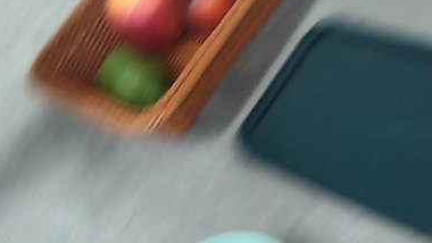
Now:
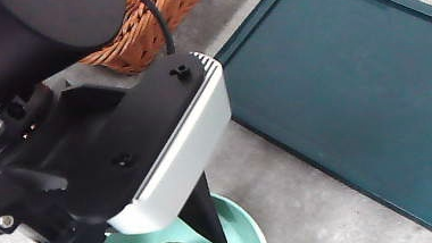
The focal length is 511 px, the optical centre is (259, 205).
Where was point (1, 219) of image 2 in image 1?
moved
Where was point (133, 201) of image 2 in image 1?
moved
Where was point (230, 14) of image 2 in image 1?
[258, 77]
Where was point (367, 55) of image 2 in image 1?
[391, 99]
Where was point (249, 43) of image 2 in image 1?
[278, 101]
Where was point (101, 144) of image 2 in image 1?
moved
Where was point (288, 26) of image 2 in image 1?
[313, 82]
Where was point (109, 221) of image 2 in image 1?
moved
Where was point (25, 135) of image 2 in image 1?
moved
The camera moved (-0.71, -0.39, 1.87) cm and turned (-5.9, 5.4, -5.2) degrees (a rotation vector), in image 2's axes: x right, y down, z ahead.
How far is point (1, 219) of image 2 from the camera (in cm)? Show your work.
In image 1: it moved, so can't triangulate
Depth ≈ 19.6 cm
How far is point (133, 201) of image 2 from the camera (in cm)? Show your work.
In image 1: it moved, so can't triangulate
Depth ≈ 16.8 cm
